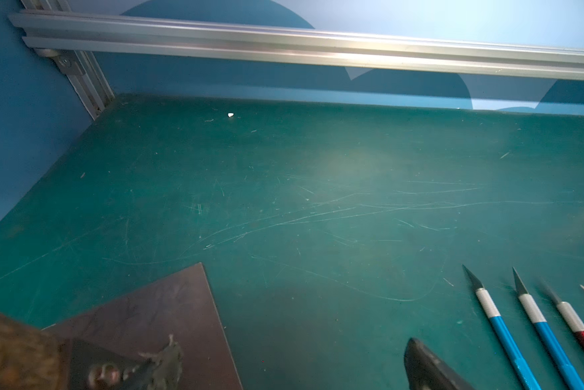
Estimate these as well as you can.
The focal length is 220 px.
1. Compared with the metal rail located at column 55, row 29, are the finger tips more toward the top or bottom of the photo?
bottom
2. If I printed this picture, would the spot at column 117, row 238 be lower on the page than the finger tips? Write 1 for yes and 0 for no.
0
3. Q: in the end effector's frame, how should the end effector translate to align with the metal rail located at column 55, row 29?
left by 0.268m, up by 0.146m
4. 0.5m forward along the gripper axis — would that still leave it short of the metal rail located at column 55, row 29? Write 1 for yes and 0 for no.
0
